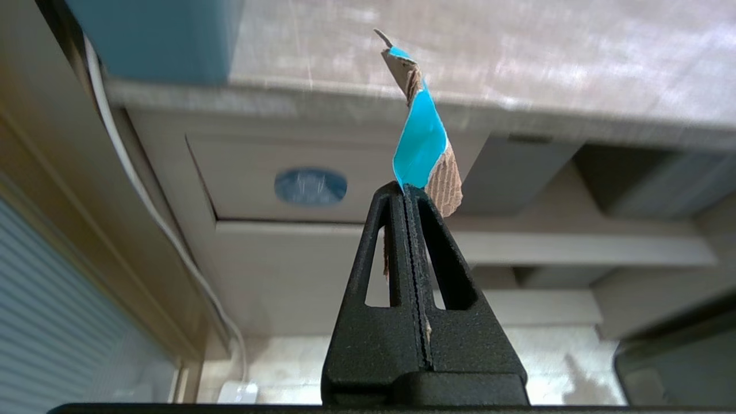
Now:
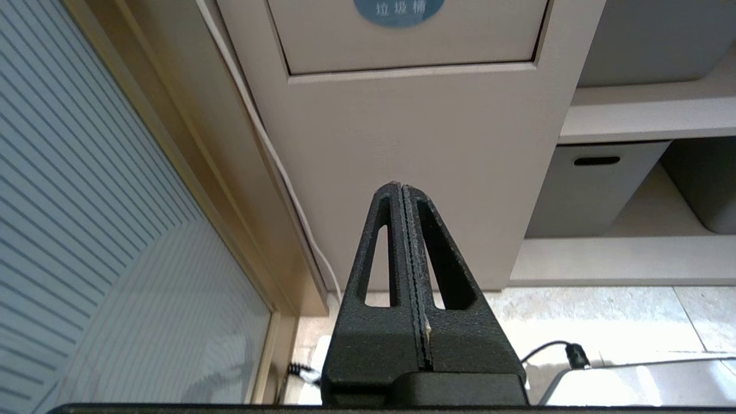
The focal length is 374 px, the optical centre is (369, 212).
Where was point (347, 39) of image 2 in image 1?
[267, 206]
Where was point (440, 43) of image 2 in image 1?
[335, 215]
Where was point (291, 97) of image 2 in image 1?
[217, 232]
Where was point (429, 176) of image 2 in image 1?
[323, 276]
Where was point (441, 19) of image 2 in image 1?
[337, 206]
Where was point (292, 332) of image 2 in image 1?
[197, 374]
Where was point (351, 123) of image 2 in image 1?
[264, 247]
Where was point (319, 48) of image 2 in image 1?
[245, 209]
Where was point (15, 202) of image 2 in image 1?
out of view
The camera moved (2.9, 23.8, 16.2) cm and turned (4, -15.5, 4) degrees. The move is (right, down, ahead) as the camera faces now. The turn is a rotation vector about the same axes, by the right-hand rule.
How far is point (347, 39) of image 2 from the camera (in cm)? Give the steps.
Same point in image 1: (267, 206)
Lens distortion: small
Without the rotation = (267, 206) rotated by (-4, 15.5, -4) degrees = (371, 235)
Shift in y = 235 - 39 = 196 px
Pixels from centre = 235 - 212 = 23 px
Depth = (focal length × move down - pixels from centre × move ahead) / shift = (374 × 23.8 - 23 × 16.2) / 196 = (8901.2 - 372.6) / 196 = 8528.6 / 196 = 43.5 cm
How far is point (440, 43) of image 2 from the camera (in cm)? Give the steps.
Same point in image 1: (335, 215)
Lens distortion: small
Without the rotation = (335, 215) rotated by (-4, 15.5, -4) degrees = (438, 240)
Shift in y = 240 - 43 = 197 px
Pixels from centre = 240 - 212 = 28 px
Depth = (focal length × move down - pixels from centre × move ahead) / shift = (374 × 23.8 - 28 × 16.2) / 197 = (8901.2 - 453.6) / 197 = 8447.6 / 197 = 42.9 cm
